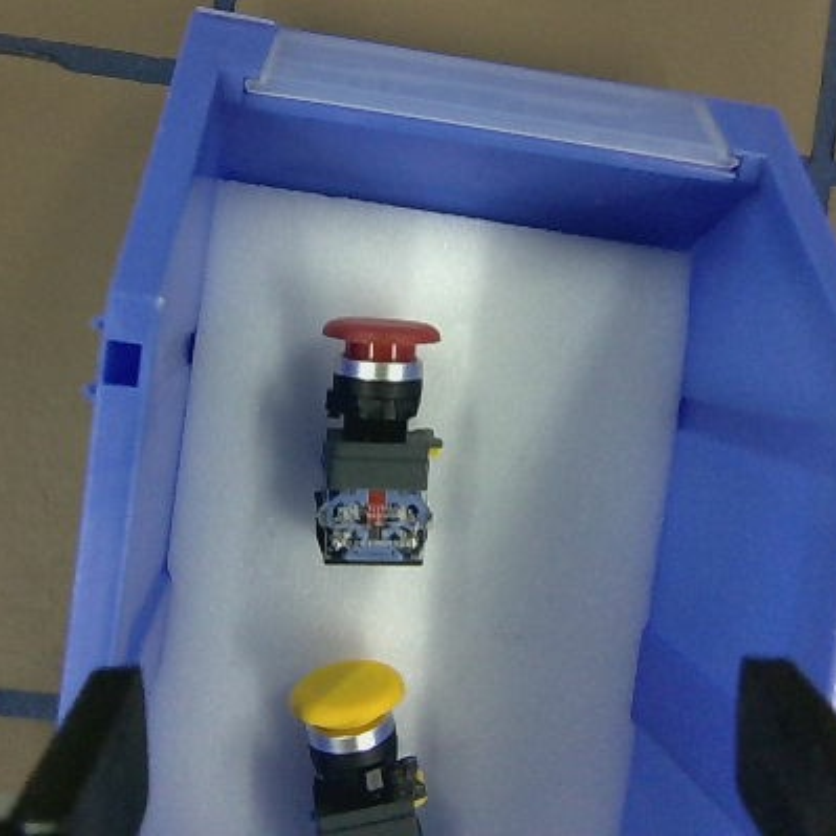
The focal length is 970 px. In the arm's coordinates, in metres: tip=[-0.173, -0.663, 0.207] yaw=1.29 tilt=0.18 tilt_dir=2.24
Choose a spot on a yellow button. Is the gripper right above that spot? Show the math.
Yellow button: pixel (344, 698)
Spot straight below the gripper: (355, 532)
Error right in the image ≈ -0.004 m
Error up in the image ≈ -0.053 m
Image right, in the arm's axes = (cos(yaw), sin(yaw)) = (cos(1.29), sin(1.29)) = (0.277, 0.961)
Image up, in the arm's axes = (-sin(yaw), cos(yaw)) = (-0.961, 0.277)
Move = error right · image right + error up · image up = -0.004 · (0.277, 0.961) + (-0.053) · (-0.961, 0.277) = (0.050, -0.019) m
Goal = tip + move = (-0.173, -0.663) + (0.050, -0.019) = (-0.123, -0.682) m
Distance to move = √(0.050² + (-0.019)²) = 0.053 m
Lined up (within 0.02 m)? 0.053 ≥ 0.02, so no
